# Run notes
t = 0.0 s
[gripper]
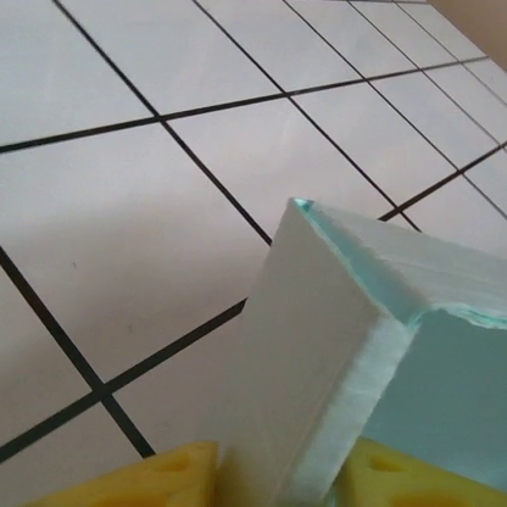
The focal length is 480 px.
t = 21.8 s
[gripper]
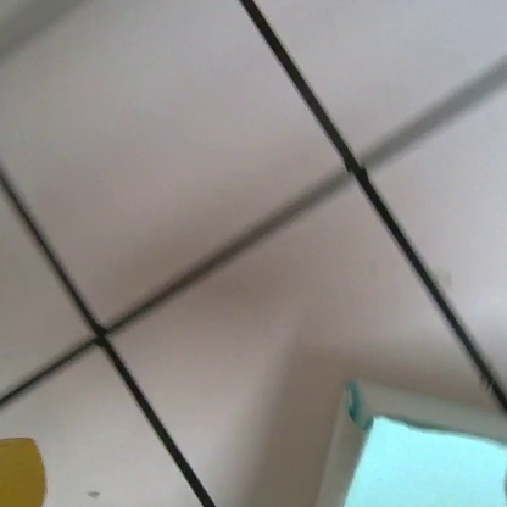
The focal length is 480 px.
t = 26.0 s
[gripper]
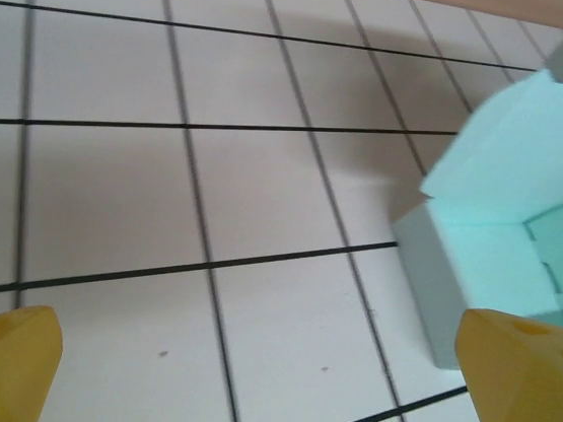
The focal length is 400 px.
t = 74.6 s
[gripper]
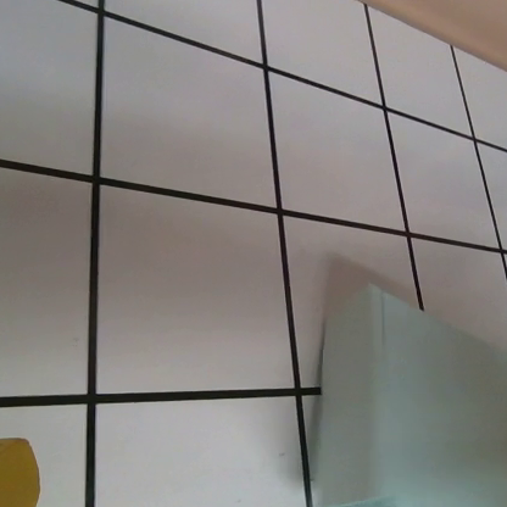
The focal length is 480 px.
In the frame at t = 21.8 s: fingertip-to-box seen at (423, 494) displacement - right by 48 millimetres, down by 56 millimetres, forward by 41 millimetres
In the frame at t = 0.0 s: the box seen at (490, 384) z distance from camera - 151 millimetres
